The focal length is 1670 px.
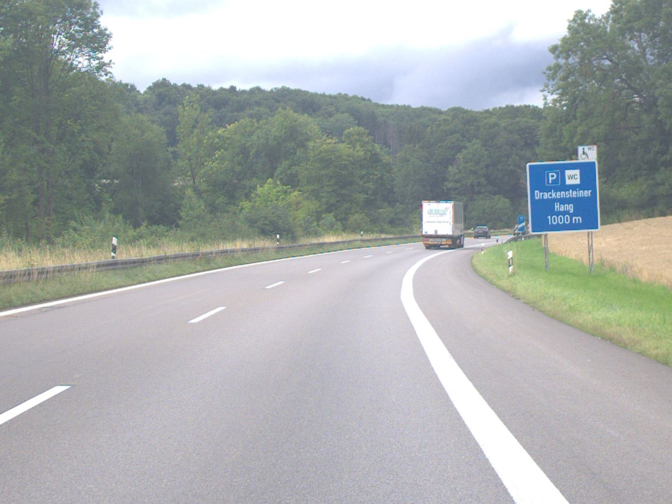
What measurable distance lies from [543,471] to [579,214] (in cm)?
6114

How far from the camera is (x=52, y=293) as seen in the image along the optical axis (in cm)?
3669

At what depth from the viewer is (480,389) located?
16.8 metres

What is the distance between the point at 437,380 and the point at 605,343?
6.46 m

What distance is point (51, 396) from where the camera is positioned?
1546cm

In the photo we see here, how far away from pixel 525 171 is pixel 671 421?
5803cm

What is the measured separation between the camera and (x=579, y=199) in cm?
7129

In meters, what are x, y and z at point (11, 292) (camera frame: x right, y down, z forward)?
(-6.49, 0.82, 33.44)

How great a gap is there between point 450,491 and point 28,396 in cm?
657

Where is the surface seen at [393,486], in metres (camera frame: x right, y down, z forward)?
(0.35, 1.43, 10.27)

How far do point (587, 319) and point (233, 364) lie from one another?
11217mm

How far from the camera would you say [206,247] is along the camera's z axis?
234 ft

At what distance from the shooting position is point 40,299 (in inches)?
1381

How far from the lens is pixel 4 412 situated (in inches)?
565

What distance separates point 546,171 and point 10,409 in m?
58.1

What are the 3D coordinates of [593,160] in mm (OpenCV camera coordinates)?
(10959, -3875, 71300)

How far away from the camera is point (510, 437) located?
12774mm

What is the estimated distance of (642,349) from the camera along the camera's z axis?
73.1ft
